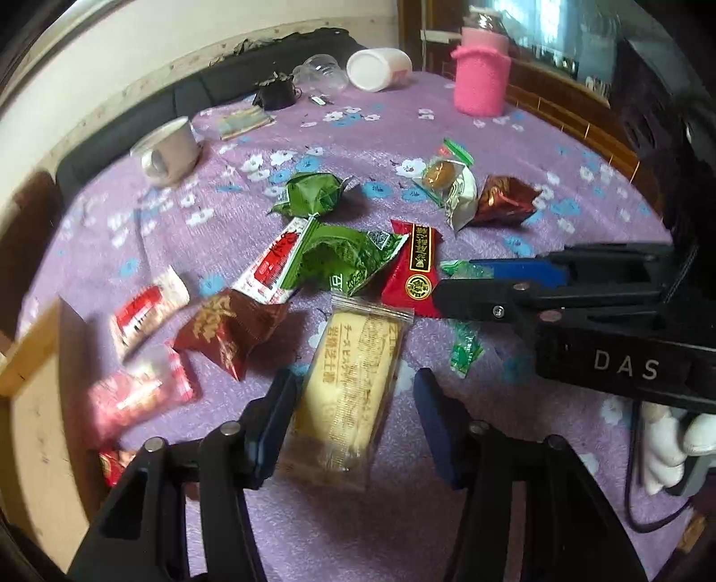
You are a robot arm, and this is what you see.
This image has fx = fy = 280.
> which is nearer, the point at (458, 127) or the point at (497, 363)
point at (497, 363)
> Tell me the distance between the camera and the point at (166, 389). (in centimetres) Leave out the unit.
11.7
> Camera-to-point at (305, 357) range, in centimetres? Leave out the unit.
13.4
